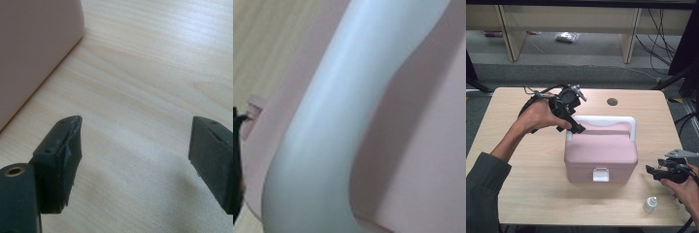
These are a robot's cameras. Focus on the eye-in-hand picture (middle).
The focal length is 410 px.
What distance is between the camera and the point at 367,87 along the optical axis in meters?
0.10

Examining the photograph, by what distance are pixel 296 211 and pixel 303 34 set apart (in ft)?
0.82

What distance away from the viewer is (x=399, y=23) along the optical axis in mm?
98

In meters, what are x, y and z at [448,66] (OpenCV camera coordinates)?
(0.040, -0.020, 0.166)

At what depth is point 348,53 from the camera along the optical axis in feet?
0.32

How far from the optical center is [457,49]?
0.549 feet

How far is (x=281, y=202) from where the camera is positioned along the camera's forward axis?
97 millimetres

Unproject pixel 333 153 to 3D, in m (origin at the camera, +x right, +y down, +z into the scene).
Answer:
(-0.004, 0.009, 0.098)

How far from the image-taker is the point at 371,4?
0.10m

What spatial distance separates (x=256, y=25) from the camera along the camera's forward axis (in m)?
0.33

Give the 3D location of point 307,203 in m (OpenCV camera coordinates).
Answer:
(-0.010, 0.021, 0.098)

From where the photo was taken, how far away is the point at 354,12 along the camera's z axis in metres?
0.09

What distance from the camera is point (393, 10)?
0.317 feet

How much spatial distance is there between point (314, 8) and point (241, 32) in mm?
64
